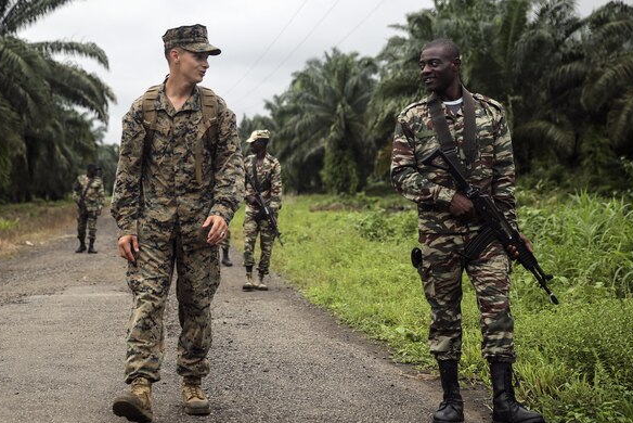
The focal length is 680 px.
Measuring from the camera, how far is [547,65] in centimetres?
2287

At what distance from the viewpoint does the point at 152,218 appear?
3659 millimetres

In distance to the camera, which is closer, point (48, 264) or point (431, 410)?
point (431, 410)

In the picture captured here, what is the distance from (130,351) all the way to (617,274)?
5046 millimetres

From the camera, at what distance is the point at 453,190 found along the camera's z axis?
3.66m

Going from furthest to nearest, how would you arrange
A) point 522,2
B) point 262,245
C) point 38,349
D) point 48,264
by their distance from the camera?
point 522,2 > point 48,264 > point 262,245 > point 38,349

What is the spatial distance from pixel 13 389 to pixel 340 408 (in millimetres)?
1984

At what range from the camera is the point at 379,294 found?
776cm

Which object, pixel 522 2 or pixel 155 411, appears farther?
pixel 522 2

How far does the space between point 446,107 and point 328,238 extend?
10.2 metres

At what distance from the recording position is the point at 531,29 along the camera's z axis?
2138 cm

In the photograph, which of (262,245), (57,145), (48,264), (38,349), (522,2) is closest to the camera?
(38,349)

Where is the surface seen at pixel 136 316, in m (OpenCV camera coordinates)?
(-0.96, 0.55, 3.58)

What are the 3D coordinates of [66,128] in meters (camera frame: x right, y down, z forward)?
(-12.43, -4.12, 33.48)

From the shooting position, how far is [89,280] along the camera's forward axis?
976 cm

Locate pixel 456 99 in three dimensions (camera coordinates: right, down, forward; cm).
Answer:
(78, -62, 380)

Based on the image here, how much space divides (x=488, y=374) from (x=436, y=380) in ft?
1.15

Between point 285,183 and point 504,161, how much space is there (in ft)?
146

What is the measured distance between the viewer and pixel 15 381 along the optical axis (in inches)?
168

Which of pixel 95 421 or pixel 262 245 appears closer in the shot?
pixel 95 421

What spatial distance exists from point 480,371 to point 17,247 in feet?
44.1

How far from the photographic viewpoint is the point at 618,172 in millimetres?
20502

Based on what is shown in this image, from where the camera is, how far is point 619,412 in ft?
11.6
